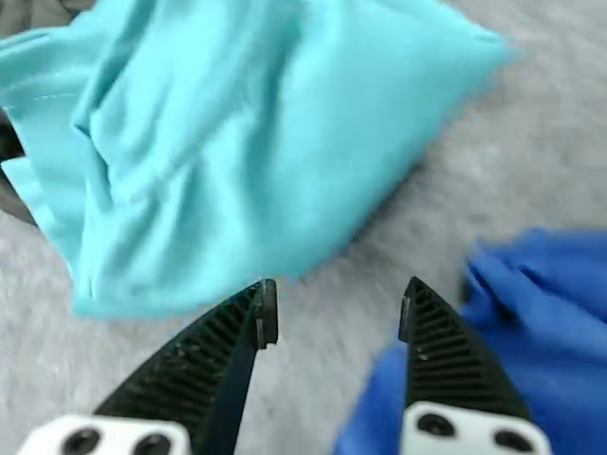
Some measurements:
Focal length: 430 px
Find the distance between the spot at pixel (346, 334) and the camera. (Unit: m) 0.180 meters
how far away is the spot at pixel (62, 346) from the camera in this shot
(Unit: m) 0.188 meters
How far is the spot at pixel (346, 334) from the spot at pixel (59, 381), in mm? 126 millimeters
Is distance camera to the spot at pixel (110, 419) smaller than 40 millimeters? nope
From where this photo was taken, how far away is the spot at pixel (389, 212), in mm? 181 millimeters
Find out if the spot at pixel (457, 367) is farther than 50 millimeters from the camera yep
